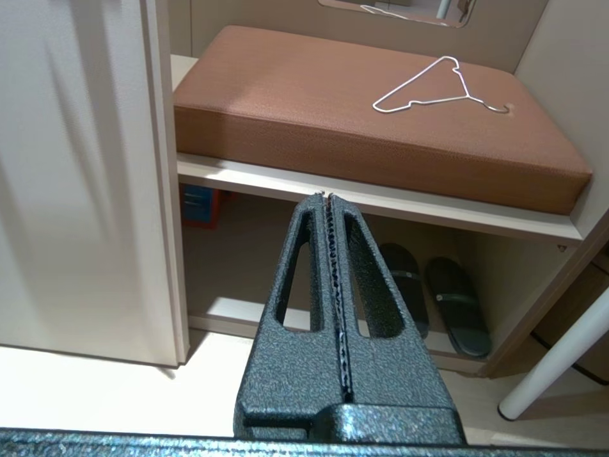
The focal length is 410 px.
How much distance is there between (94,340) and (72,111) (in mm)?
504

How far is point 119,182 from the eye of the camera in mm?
552

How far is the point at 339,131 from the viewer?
2.117 feet

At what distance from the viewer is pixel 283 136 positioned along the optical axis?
0.657 meters

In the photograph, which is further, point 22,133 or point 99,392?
point 99,392

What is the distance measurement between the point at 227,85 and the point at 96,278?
1.293 feet

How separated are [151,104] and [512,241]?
0.730 meters

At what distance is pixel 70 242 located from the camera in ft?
2.064

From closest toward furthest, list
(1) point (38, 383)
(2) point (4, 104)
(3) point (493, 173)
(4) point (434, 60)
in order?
(2) point (4, 104)
(3) point (493, 173)
(1) point (38, 383)
(4) point (434, 60)

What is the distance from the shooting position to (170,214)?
59.2cm

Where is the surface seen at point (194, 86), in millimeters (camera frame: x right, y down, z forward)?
(-185, -237, 681)

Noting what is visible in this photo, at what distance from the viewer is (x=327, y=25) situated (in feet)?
3.129

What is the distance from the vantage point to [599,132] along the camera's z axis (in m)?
0.652

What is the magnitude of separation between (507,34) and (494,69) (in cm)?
8.4

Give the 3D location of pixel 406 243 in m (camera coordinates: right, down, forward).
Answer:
(0.267, 0.040, 1.111)

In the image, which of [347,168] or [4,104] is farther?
[347,168]

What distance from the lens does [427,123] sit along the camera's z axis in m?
0.680

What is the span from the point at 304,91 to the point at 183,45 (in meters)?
0.457

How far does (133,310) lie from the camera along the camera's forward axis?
0.733 m

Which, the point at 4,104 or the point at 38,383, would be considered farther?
the point at 38,383

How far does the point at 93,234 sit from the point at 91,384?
0.375 metres

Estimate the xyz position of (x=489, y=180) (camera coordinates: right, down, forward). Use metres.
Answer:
(0.293, -0.077, 0.673)

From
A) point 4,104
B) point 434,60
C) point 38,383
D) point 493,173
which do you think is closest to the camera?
point 4,104
